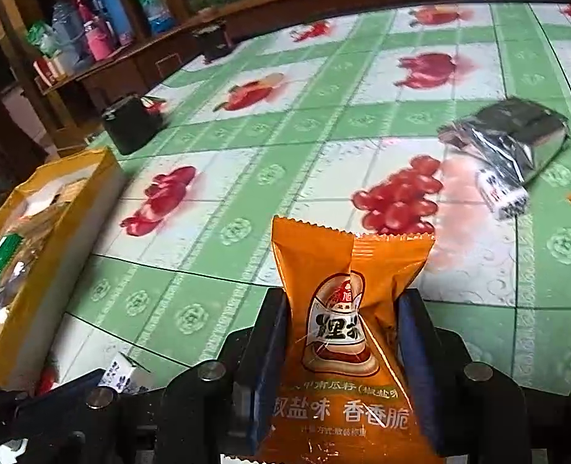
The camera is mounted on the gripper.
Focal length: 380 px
**Between the point at (257, 280) and the point at (103, 15), which is further from where the shot was taken? Tell me briefly.**
The point at (103, 15).

**Between the point at (295, 449) and the point at (386, 279), which is further from where the shot was taken? Tell me briefly.**
The point at (386, 279).

**Between the point at (509, 197) and the point at (440, 60), which is further from where the shot was taken? Tell me briefly.**
The point at (440, 60).

**The point at (509, 197) and the point at (103, 15): distance (centimetres)? Tell me briefly.**
Looks like 185.2cm.

**What's the camera's distance to the point at (371, 124) (centimetres)? Tell me briefly.**
29.6cm or so.

**How far apart are the point at (386, 279) and the point at (295, 449) in real space, point to point (centimetres)? Tell me briefly.**
Estimated: 6.0cm.

**Please determine how far apart the point at (257, 280) and the point at (440, 60) are. (in centimetres) Tell me briefly.**
About 29.8cm.

